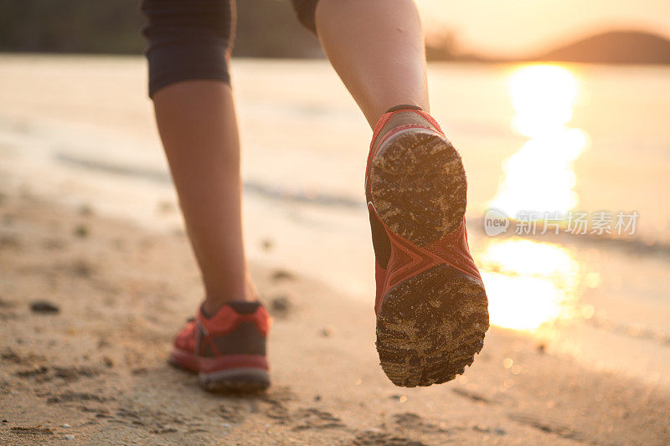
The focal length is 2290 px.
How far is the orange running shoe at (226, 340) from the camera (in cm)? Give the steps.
Edge pixels: (168, 358), (267, 358)
Physical span across the line of sight ≈ 10.4 cm
Span in pixels = 267 − 168 = 99 px
Depth = focal length × physical span / span in pixels = 2290 × 10.4 / 99 = 240.6 cm
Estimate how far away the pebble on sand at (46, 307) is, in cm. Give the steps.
Edge pixels: (29, 306), (59, 308)
Physical span across the line of sight ≈ 3.4 cm
Span in pixels = √((59 − 29)² + (308 − 306)²) = 30 px
Depth = focal length × physical span / span in pixels = 2290 × 3.4 / 30 = 259.5 cm
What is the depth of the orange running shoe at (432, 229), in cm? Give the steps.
Edge pixels: (414, 106), (434, 385)
Physical span across the line of sight ≈ 25.8 cm
Span in pixels = √((434 − 414)² + (385 − 106)²) = 280 px
Depth = focal length × physical span / span in pixels = 2290 × 25.8 / 280 = 211.0 cm
